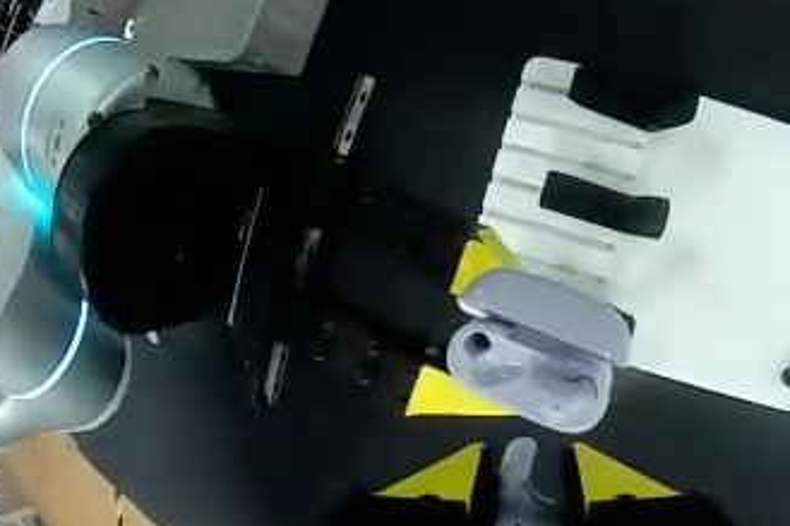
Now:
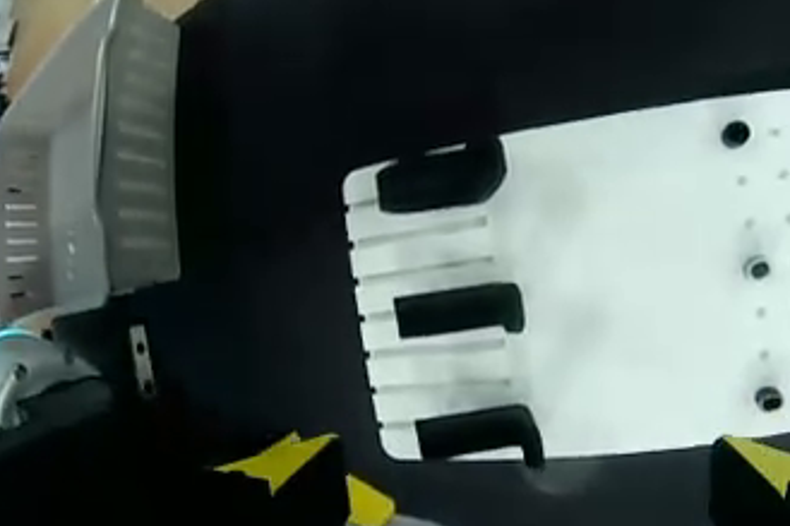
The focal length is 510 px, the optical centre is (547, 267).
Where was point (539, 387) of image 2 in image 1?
[626, 295]
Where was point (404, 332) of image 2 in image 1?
[544, 202]
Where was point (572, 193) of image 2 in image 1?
[715, 158]
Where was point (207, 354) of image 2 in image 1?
[295, 153]
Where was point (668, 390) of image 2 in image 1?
[723, 339]
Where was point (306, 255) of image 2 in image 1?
[446, 106]
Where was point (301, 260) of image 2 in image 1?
[447, 107]
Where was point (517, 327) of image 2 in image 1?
[652, 236]
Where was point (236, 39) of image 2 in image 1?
out of view
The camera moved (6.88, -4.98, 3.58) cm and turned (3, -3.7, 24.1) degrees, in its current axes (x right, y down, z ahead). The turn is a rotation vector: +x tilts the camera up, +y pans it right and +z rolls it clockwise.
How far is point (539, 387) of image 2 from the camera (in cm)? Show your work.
Match in image 1: (626, 295)
Lens distortion: small
With the camera's turn undone = (626, 295) rotated by (-3, 3.7, -24.1) degrees = (670, 279)
Shift in x = 670 - 539 = 131 px
Pixels from centre = 670 - 547 = 123 px
Depth = (focal length * move right - pixels from centre * move ahead) / shift = (510 * 6.88 - 123 * 3.58) / 131 = (3508.8 - 440.34) / 131 = 3068.46 / 131 = 23.4 cm
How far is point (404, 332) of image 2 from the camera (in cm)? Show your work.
Match in image 1: (544, 202)
Lens distortion: small
With the camera's turn undone = (544, 202) rotated by (-3, 3.7, -24.1) degrees = (555, 228)
Shift in x = 555 - 404 = 151 px
Pixels from centre = 555 - 547 = 8 px
Depth = (focal length * move right - pixels from centre * move ahead) / shift = (510 * 6.88 - 8 * 3.58) / 151 = (3508.8 - 28.64) / 151 = 3480.16 / 151 = 23.0 cm
